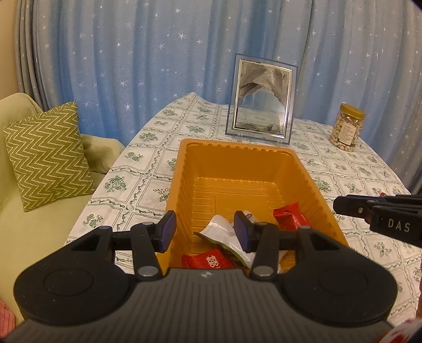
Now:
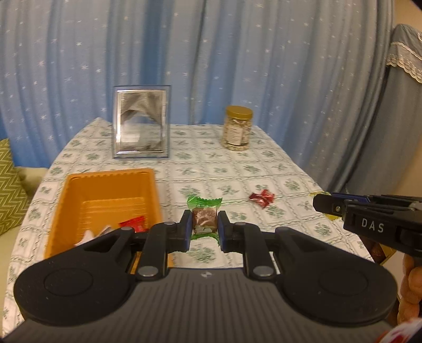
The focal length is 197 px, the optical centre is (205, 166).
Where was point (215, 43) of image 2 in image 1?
[322, 38]
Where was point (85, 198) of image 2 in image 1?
[200, 173]
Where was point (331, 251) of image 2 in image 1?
on the gripper
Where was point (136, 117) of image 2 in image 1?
[259, 92]
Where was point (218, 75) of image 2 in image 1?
[322, 71]
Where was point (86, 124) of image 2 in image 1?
[176, 97]
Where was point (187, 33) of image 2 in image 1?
[299, 21]
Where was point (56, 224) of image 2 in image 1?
[177, 200]
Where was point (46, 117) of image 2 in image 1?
[127, 84]
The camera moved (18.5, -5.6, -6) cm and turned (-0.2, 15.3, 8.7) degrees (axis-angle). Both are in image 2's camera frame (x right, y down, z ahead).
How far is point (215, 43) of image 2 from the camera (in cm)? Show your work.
Match in image 1: (322, 38)
Lens distortion: too large to triangulate
Estimated depth ≈ 71.9 cm
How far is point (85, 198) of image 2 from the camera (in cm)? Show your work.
Match in image 1: (200, 173)
Lens distortion: too large to triangulate
Estimated depth ≈ 40.4 cm
